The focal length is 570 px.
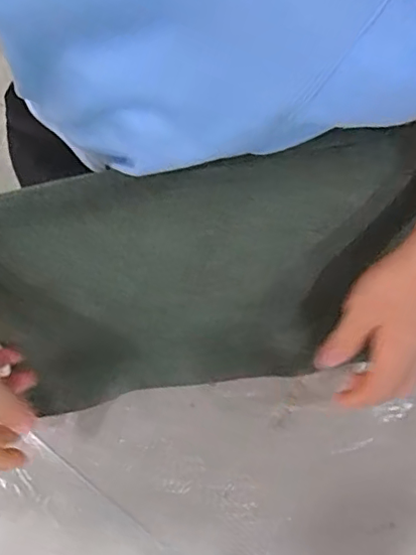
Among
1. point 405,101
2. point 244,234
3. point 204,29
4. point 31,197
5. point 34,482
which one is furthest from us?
point 34,482

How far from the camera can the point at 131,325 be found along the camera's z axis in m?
0.511

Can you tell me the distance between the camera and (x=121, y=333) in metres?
0.518

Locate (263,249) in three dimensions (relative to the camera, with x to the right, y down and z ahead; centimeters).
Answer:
(4.5, -2.3, 46.6)

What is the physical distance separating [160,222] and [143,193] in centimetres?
2.8

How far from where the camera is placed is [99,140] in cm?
41.6

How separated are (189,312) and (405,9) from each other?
32.3 cm

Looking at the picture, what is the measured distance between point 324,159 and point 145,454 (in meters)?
0.326

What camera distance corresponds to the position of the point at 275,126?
0.313 meters

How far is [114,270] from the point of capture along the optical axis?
0.459m

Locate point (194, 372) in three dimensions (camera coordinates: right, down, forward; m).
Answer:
(-0.013, 0.094, 0.561)

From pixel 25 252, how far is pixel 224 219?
155 millimetres

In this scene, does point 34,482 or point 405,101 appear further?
point 34,482

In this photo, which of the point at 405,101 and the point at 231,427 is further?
the point at 231,427

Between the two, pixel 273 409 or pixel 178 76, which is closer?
pixel 178 76

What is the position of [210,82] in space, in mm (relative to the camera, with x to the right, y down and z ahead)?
(1, -97, 283)

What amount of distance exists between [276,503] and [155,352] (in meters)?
0.186

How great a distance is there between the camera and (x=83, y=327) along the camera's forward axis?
0.505 m

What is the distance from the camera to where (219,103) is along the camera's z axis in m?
0.296

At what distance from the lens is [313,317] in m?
0.543

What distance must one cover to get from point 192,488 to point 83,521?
110 mm

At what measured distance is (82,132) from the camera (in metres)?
0.424

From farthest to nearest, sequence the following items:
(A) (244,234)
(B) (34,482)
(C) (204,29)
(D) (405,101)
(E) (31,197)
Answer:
(B) (34,482) → (A) (244,234) → (E) (31,197) → (D) (405,101) → (C) (204,29)
